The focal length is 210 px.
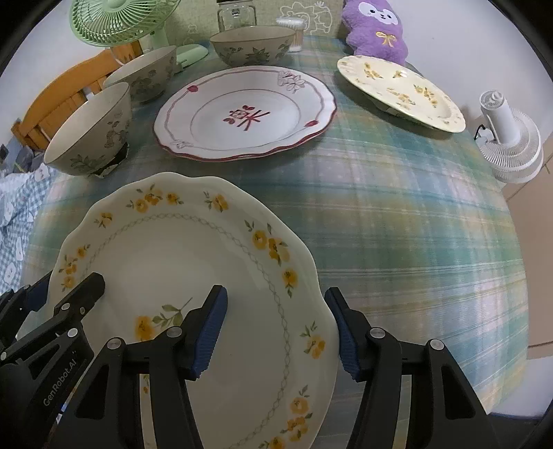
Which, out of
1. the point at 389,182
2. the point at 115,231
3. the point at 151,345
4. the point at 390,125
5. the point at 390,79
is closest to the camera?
the point at 151,345

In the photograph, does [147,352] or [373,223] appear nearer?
[147,352]

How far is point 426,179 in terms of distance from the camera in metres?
0.168

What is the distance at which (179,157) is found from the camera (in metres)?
0.179

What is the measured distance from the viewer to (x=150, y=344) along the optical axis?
6.8 cm

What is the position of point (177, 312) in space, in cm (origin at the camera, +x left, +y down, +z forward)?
(6.2, 4.7, 11.9)

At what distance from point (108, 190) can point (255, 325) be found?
200 millimetres

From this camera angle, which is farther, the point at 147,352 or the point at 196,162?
the point at 196,162

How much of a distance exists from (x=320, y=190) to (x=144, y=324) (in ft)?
0.528

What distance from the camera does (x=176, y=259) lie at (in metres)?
0.130

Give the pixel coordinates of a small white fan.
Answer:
(508, 145)

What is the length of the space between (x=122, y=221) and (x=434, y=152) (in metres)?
0.318

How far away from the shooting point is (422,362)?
56mm

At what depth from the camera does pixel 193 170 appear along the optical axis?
6.73 inches

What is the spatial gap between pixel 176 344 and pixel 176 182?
99 millimetres

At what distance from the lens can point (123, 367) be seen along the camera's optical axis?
0.052 m

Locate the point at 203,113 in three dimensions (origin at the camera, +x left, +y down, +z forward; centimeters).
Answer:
(7.9, -13.6, 19.7)

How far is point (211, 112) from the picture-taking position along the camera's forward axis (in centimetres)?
19.8
